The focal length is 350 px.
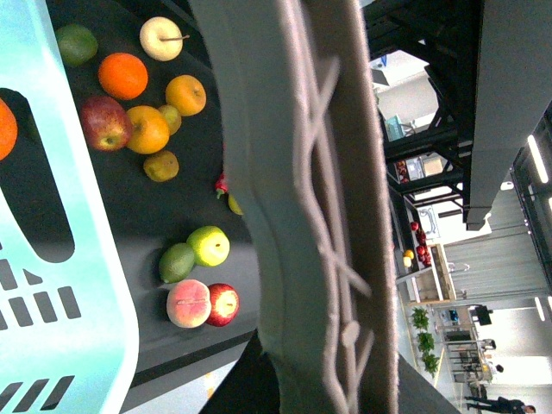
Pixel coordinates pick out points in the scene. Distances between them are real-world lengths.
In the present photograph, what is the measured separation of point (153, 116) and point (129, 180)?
11.8 cm

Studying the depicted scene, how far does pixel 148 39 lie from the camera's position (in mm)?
655

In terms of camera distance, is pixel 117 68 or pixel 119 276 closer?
pixel 119 276

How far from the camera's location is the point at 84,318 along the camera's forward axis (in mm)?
210

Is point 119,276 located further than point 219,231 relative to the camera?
No

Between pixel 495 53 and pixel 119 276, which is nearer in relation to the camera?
pixel 119 276

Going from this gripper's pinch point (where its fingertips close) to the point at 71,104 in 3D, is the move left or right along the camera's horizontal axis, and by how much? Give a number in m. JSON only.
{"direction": "left", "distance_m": 0.124}

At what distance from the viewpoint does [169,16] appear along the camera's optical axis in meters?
0.726

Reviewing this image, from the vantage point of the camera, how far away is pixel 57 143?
189mm

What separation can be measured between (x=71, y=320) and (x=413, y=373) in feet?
0.706

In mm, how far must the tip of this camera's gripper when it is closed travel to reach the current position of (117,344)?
161

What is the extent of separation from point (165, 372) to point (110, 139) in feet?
1.200

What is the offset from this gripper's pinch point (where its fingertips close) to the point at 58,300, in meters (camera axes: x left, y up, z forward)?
(0.145, -0.035, 0.113)

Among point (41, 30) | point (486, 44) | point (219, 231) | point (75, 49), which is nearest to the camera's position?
point (41, 30)

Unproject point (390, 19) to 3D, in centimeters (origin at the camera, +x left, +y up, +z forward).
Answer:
(-28.1, 46.7, 83.2)

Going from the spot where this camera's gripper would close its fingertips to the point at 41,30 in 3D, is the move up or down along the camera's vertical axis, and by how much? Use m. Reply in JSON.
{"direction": "up", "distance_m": 0.116}

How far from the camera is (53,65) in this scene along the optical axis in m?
0.184

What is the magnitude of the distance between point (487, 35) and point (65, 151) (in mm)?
399

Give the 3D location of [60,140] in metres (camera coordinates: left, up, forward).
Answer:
(0.118, 0.039, 0.188)

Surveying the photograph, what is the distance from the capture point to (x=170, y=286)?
0.609 m

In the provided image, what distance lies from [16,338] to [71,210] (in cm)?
10.3

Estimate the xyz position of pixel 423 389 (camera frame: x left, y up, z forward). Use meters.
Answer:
(-0.028, -0.033, 0.064)

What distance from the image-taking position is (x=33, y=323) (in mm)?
221

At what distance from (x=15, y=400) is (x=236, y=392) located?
23.0cm

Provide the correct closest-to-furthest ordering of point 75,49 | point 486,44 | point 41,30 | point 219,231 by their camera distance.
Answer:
1. point 41,30
2. point 486,44
3. point 75,49
4. point 219,231

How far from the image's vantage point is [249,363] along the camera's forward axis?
6.6 centimetres

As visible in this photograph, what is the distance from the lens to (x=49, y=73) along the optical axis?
0.602 ft
